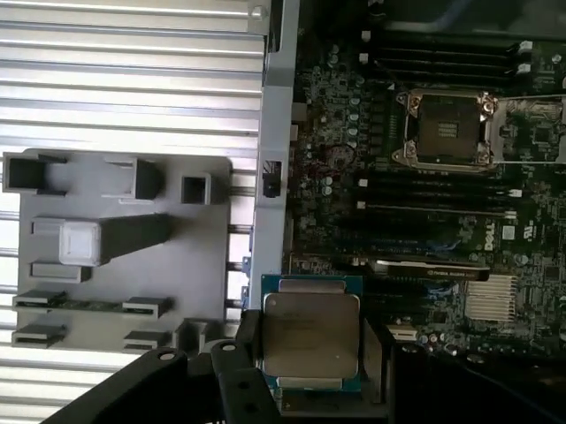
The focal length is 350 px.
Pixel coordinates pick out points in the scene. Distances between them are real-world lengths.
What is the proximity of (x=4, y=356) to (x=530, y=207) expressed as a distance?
0.569 meters

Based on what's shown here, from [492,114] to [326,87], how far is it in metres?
0.159

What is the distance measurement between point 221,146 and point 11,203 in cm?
23.4

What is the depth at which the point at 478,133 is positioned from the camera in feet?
1.087

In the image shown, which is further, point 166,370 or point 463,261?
point 463,261

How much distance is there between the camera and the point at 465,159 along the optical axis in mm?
333

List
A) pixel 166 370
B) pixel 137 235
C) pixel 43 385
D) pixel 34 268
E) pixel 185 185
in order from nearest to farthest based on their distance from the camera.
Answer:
pixel 166 370
pixel 137 235
pixel 185 185
pixel 34 268
pixel 43 385

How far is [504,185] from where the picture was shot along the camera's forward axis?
335mm

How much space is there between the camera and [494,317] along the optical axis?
1.106ft

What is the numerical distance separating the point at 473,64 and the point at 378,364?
0.323 meters

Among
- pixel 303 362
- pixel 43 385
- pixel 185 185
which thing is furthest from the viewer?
pixel 43 385

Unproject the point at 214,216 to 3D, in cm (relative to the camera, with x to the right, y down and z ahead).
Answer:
(-7.1, 0.1, 36.0)

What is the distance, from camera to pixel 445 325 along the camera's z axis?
0.343 metres

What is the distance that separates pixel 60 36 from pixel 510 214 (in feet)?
1.604

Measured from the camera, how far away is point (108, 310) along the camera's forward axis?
346 millimetres

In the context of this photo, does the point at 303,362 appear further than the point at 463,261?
No

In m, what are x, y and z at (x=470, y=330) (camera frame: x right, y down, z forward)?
(0.185, 0.113, 0.342)

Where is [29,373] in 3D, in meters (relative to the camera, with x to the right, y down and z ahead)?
(-0.278, 0.171, 0.377)

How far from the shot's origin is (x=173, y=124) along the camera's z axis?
36.2 cm

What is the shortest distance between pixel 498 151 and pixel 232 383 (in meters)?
0.335

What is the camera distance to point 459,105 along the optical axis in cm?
33.2

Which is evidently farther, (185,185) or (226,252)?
(226,252)

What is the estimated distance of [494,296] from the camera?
1.099 feet
